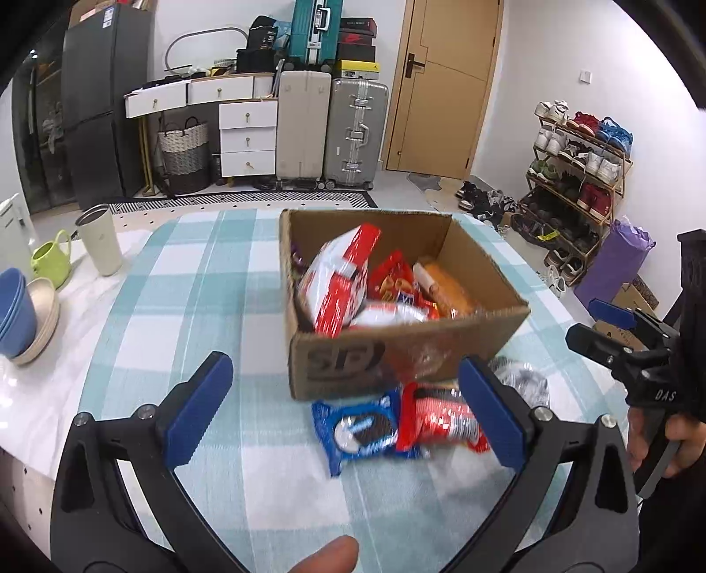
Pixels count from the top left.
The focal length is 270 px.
From the blue cookie packet near <358, 430> to the point at <469, 110> it is 273.3 cm.
From the red packet near <441, 423> to the point at <169, 146> it is 187.5 cm.
From the checked tablecloth near <177, 282> to the cardboard box near <397, 353> it is 30.1 cm.
From the point at <300, 234> to the red-and-white packet near <340, 278> it is 11.5 cm.
From the point at <297, 182> to the point at <253, 210> it is 129.9 cm.
From the point at <204, 206> to the point at <495, 199> it is 202.0 cm.
